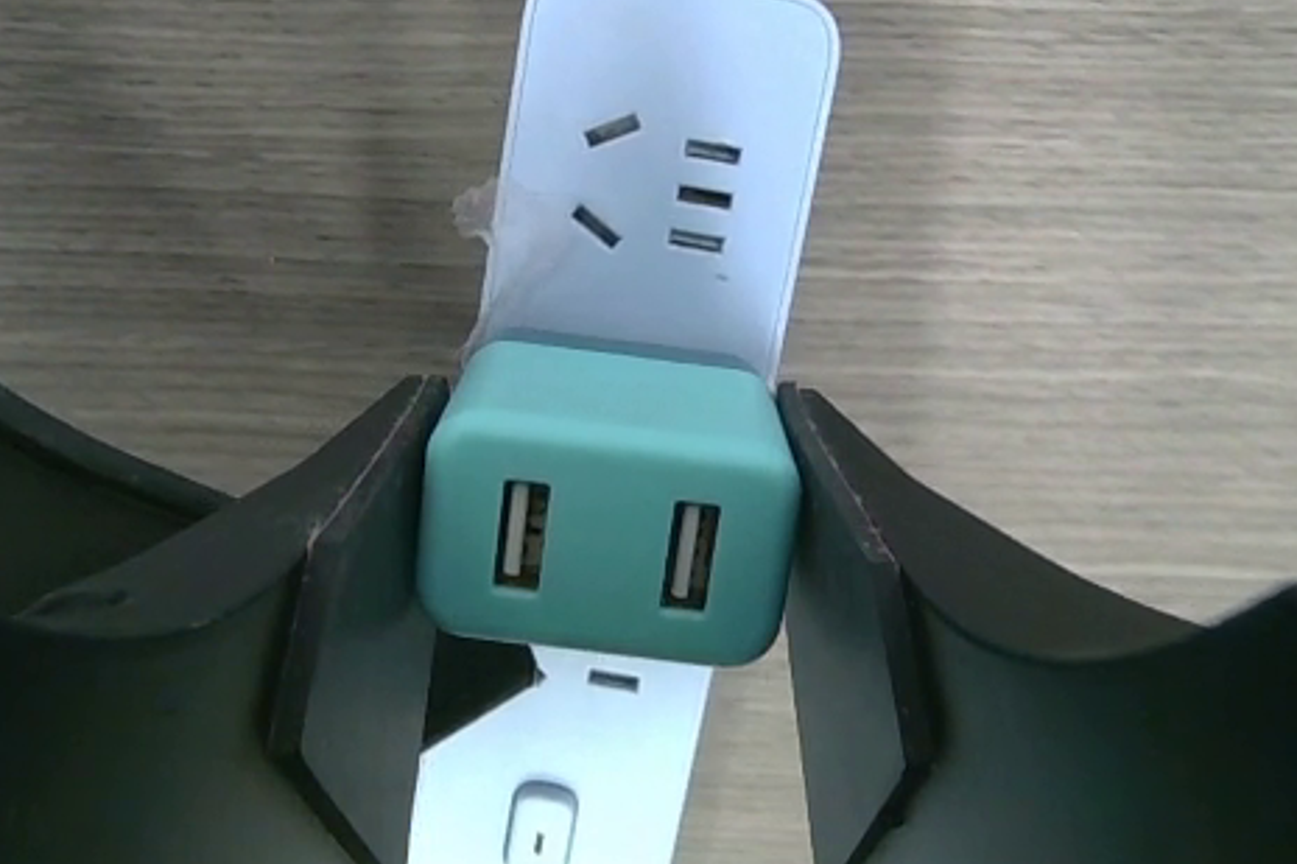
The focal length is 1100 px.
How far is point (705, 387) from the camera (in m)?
0.133
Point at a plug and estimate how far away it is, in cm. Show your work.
Location: (610, 504)
Edges: (426, 477), (795, 522)
Apparent size = √((795 - 426)² + (522 - 477)²) = 372 px
Physical size ≈ 3.9 cm
Distance = focal length × physical size / apparent size = 1100 × 3.9 / 372 = 11.5 cm
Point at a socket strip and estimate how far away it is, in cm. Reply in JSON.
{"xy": [675, 118], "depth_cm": 15.1}
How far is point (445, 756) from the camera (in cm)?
17.0
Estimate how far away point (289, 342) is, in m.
0.194
